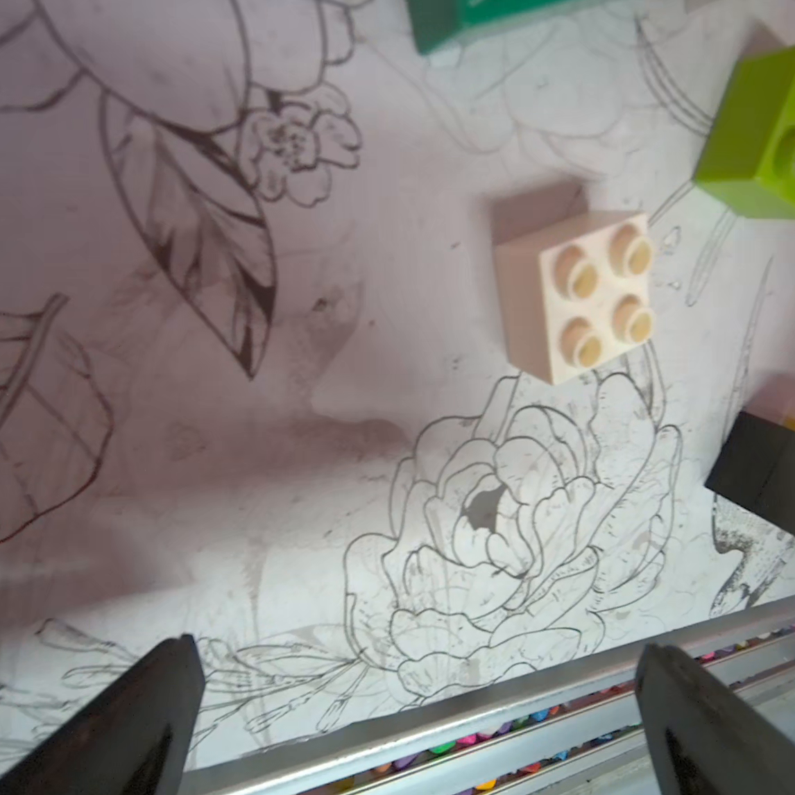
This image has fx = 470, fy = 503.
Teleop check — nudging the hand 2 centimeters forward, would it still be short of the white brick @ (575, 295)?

yes

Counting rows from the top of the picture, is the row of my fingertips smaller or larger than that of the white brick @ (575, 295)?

larger

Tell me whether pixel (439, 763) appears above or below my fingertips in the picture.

below

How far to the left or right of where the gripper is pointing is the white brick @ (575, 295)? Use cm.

3.4 centimeters to the right

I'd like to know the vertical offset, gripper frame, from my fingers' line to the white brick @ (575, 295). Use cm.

6.2 centimeters up

